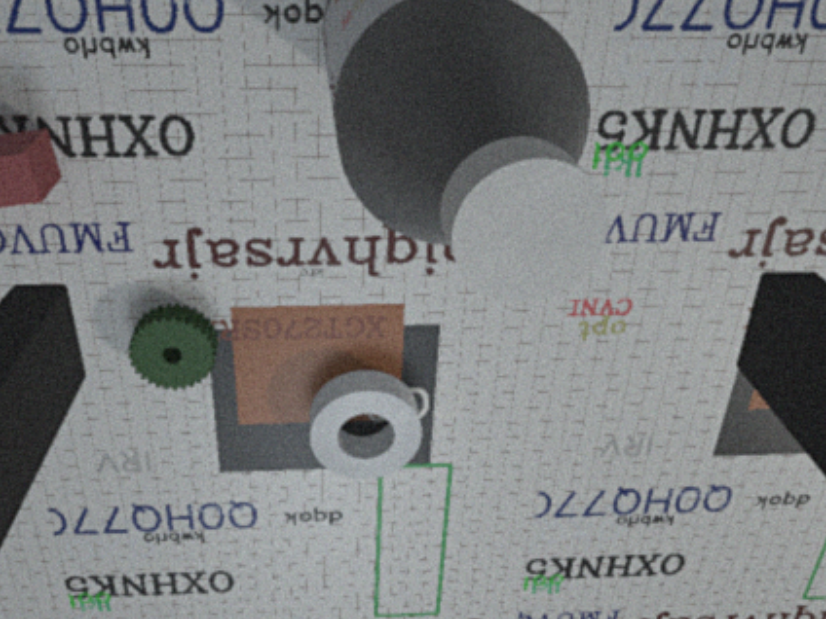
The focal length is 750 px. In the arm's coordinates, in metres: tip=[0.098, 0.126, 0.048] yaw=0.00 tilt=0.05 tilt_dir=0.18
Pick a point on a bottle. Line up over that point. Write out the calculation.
Bottle: pixel (450, 104)
Going straight down, the gripper lands at: (369, 154)
Offset right in the picture ≈ 0.017 m
Offset up in the picture ≈ 0.016 m
Picture right, in the arm's axes = (cos(yaw), sin(yaw)) = (cos(0.00), sin(0.00)) = (1.000, 0.000)
Picture up, in the arm's axes = (-sin(yaw), cos(yaw)) = (0.000, 1.000)
Move = offset right × picture right + offset up × picture up = 0.017 × (1.000, 0.000) + 0.016 × (0.000, 1.000) = (0.017, 0.016) m
Goal = tip + move = (0.098, 0.126) + (0.017, 0.016) = (0.115, 0.142) m
Length of the move = √(0.017² + 0.016²) = 0.023 m
Lined up already (within 0.02 m)? 0.023 ≥ 0.02, so no
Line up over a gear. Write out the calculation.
Gear: pixel (168, 357)
Going straight down, the gripper lands at: (369, 154)
Offset right in the picture ≈ -0.092 m
Offset up in the picture ≈ -0.161 m
Picture right, in the arm's axes = (cos(yaw), sin(yaw)) = (cos(0.00), sin(0.00)) = (1.000, 0.000)
Picture up, in the arm's axes = (-sin(yaw), cos(yaw)) = (0.000, 1.000)
Move = offset right × picture right + offset up × picture up = -0.092 × (1.000, 0.000) + (-0.161) × (0.000, 1.000) = (-0.092, -0.161) m
Goal = tip + move = (0.098, 0.126) + (-0.092, -0.161) = (0.006, -0.035) m
Length of the move = √((-0.092)² + (-0.161)²) = 0.185 m
Lined up already (within 0.02 m)? 0.185 ≥ 0.02, so no
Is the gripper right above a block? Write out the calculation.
Block: pixel (2, 170)
Going straight down, the gripper lands at: (369, 154)
Offset right in the picture ≈ -0.145 m
Offset up in the picture ≈ -0.047 m
Picture right, in the arm's axes = (cos(yaw), sin(yaw)) = (cos(0.00), sin(0.00)) = (1.000, 0.000)
Picture up, in the arm's axes = (-sin(yaw), cos(yaw)) = (0.000, 1.000)
Move = offset right × picture right + offset up × picture up = -0.145 × (1.000, 0.000) + (-0.047) × (0.000, 1.000) = (-0.145, -0.047) m
Goal = tip + move = (0.098, 0.126) + (-0.145, -0.047) = (-0.047, 0.079) m
Length of the move = √((-0.145)² + (-0.047)²) = 0.152 m
Lined up (within 0.02 m)? 0.152 ≥ 0.02, so no
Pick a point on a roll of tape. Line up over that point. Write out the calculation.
Roll of tape: pixel (365, 448)
Going straight down, the gripper lands at: (369, 154)
Offset right in the picture ≈ 0.010 m
Offset up in the picture ≈ -0.229 m
Picture right, in the arm's axes = (cos(yaw), sin(yaw)) = (cos(0.00), sin(0.00)) = (1.000, 0.000)
Picture up, in the arm's axes = (-sin(yaw), cos(yaw)) = (0.000, 1.000)
Move = offset right × picture right + offset up × picture up = 0.010 × (1.000, 0.000) + (-0.229) × (0.000, 1.000) = (0.010, -0.229) m
Goal = tip + move = (0.098, 0.126) + (0.010, -0.229) = (0.108, -0.103) m
Length of the move = √(0.010² + (-0.229)²) = 0.229 m
Lined up already (within 0.02 m)? 0.229 ≥ 0.02, so no
